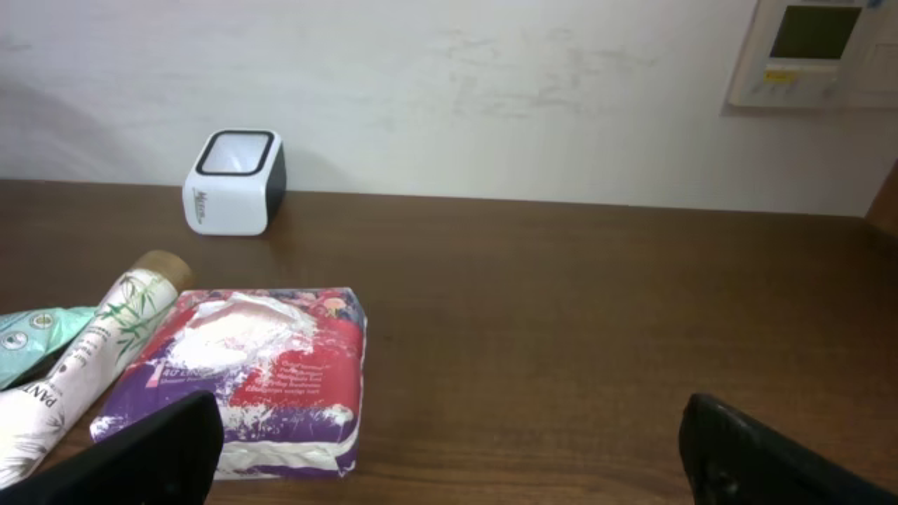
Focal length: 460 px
Compared with the jaws, is the white leaf-printed tube on the left or the right?
left

How far is the white leaf-printed tube in front of your fingers, counting only the direction they point?
roughly 0.124 metres

